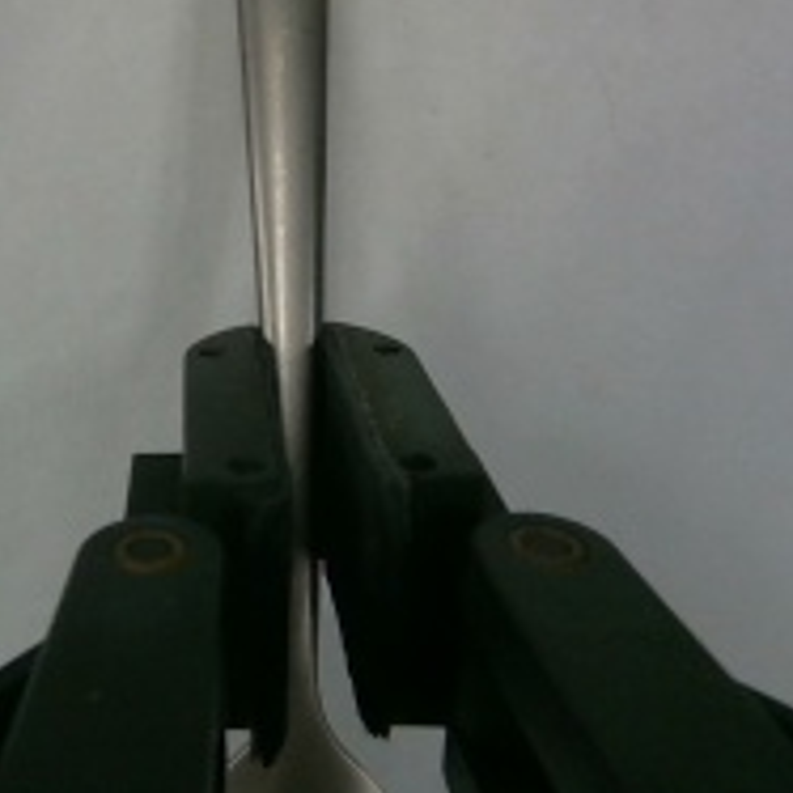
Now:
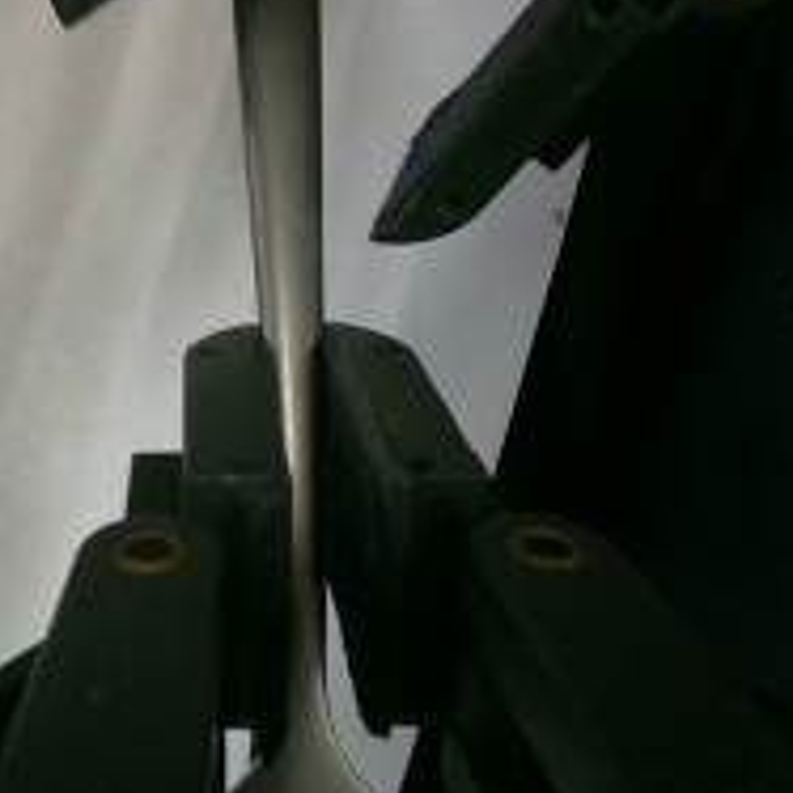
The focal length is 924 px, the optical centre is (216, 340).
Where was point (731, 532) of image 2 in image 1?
out of view
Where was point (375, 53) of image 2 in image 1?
out of view
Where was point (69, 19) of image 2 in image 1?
moved
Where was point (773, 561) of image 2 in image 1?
out of view
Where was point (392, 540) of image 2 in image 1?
on the gripper
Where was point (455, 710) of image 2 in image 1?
on the gripper
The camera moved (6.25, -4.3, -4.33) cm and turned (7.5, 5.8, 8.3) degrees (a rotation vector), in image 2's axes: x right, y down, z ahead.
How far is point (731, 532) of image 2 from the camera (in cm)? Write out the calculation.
Match in image 1: out of view, so can't triangulate
Depth by eye ≈ 20.1 cm
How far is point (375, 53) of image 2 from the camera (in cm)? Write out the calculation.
Match in image 1: out of view, so can't triangulate
Depth by eye ≈ 18.9 cm
